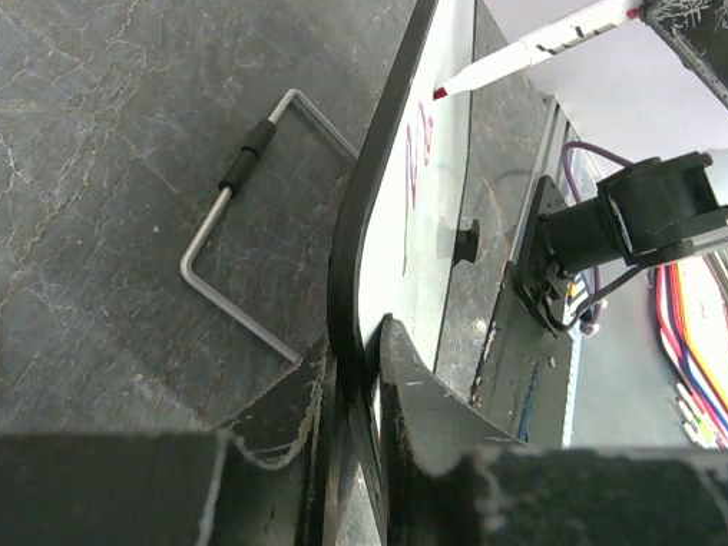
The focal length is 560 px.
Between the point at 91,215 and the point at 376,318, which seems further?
the point at 91,215

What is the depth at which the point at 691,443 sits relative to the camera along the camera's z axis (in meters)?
0.730

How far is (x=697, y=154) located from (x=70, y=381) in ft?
1.549

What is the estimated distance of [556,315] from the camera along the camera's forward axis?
0.510 metres

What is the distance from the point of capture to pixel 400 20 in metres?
0.482

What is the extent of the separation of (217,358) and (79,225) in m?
0.077

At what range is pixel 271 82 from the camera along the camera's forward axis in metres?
0.328

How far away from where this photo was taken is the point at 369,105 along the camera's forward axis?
0.402m

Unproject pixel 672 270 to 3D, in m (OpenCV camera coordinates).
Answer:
(0.469, -0.005, 0.845)

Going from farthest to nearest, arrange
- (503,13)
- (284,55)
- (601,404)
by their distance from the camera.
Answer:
(503,13) → (601,404) → (284,55)

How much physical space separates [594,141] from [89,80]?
0.744m

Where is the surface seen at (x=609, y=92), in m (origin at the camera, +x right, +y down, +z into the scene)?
(0.332, -0.244, 0.748)

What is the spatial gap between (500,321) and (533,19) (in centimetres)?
44.8

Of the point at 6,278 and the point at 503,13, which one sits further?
the point at 503,13

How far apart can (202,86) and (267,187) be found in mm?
60

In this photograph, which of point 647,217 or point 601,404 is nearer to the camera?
point 647,217

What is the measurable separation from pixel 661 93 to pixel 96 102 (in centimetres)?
73.0

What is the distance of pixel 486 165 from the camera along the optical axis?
0.523 metres

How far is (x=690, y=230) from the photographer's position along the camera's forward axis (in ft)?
1.477

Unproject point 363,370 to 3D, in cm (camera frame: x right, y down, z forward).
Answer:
(0.0, 2.0, 11.7)

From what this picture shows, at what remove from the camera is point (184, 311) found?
23.9 cm

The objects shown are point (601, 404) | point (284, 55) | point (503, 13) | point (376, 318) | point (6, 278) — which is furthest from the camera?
point (503, 13)

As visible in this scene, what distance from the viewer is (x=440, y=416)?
0.085 meters
